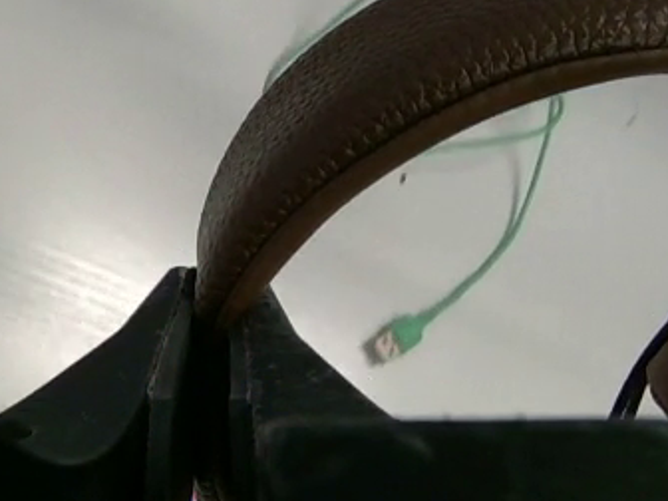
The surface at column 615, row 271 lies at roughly 0.489 meters from the camera.
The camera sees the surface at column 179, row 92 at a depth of 0.350 meters.
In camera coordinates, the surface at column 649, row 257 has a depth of 0.511 meters.
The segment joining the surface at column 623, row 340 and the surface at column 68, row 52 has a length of 0.347 meters.
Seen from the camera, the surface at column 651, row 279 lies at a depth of 0.505 meters.
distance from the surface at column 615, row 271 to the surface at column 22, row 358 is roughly 0.352 meters
